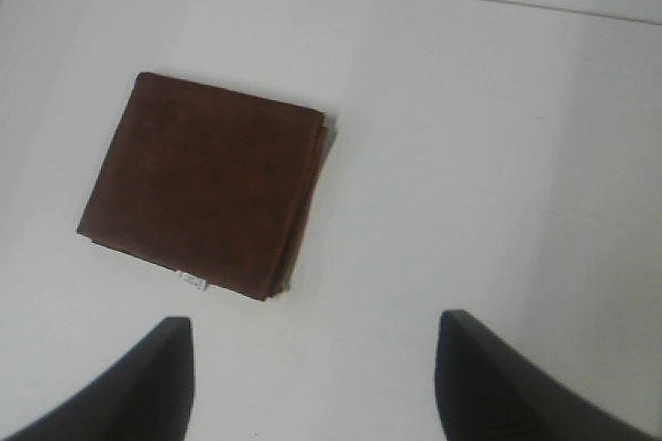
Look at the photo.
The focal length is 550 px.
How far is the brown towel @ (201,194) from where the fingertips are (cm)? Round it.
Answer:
31 centimetres
